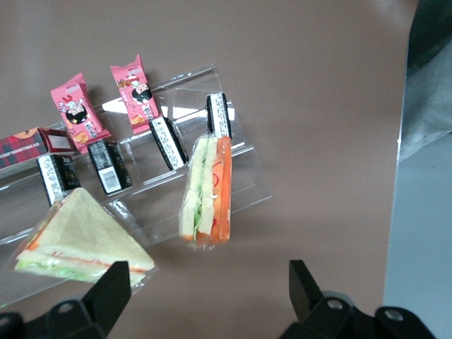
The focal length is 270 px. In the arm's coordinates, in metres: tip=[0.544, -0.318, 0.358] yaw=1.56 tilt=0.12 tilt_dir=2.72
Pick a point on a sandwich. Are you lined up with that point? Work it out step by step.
Sandwich: pixel (205, 215)
Spot straight below the gripper: (214, 219)
Offset right in the image ≈ -0.010 m
Offset up in the image ≈ 0.005 m
Image right, in the arm's axes = (cos(yaw), sin(yaw)) = (cos(1.56), sin(1.56)) = (0.011, 1.000)
Image up, in the arm's axes = (-sin(yaw), cos(yaw)) = (-1.000, 0.011)
Move = offset right × image right + offset up × image up = -0.010 × (0.011, 1.000) + 0.005 × (-1.000, 0.011) = (-0.005, -0.010) m
Goal = tip + move = (0.544, -0.318) + (-0.005, -0.010) = (0.539, -0.328) m
Length of the move = √((-0.005)² + (-0.010)²) = 0.011 m
Lined up (within 0.02 m)? 0.011 < 0.02, so yes
